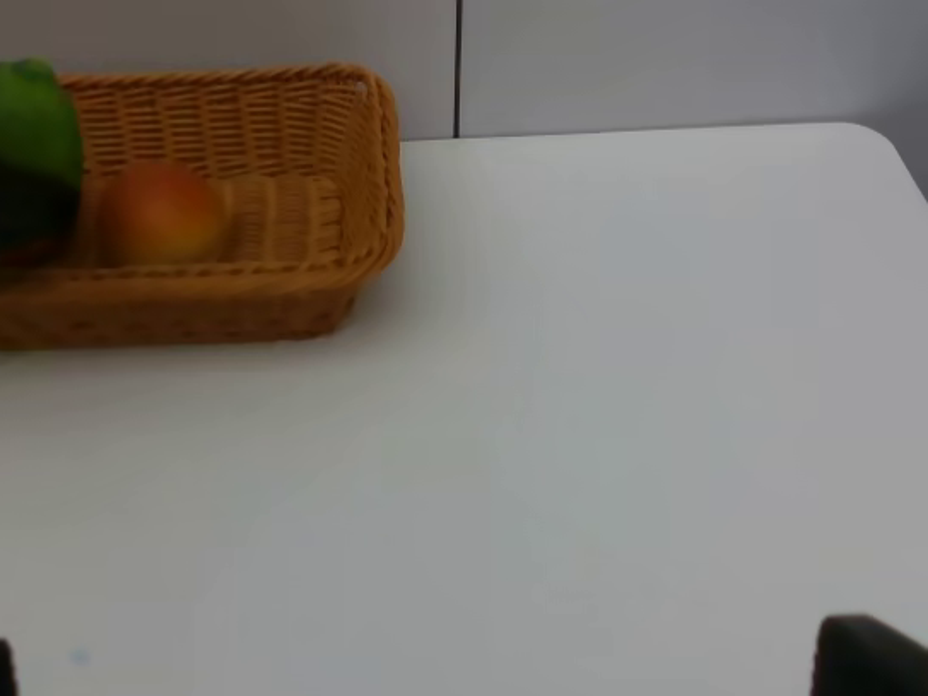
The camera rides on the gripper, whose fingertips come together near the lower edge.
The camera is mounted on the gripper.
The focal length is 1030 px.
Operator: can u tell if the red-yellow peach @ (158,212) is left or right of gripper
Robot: Left.
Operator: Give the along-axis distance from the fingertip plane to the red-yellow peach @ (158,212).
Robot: 41.2cm.
